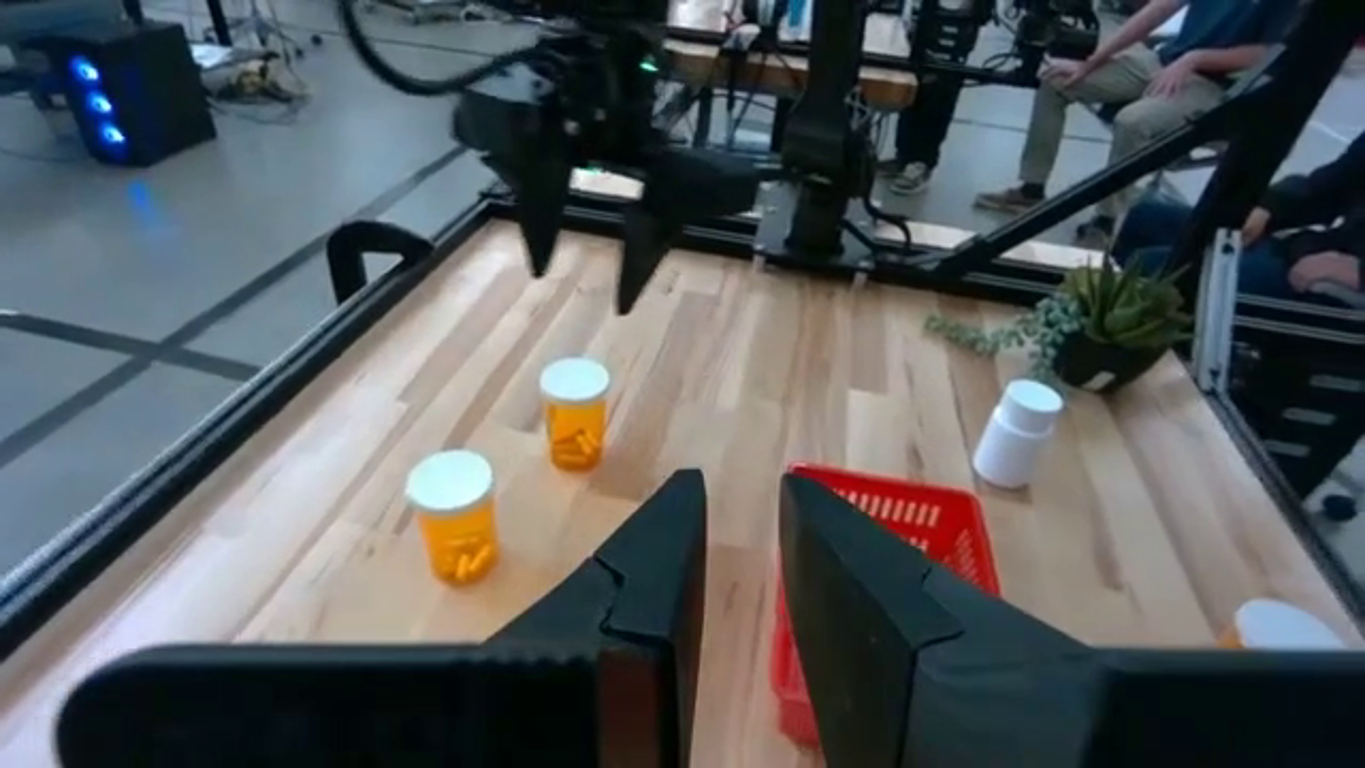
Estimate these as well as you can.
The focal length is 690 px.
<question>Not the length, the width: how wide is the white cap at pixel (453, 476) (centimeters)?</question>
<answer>4.3 cm</answer>
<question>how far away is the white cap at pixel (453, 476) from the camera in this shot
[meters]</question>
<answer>0.369 m</answer>
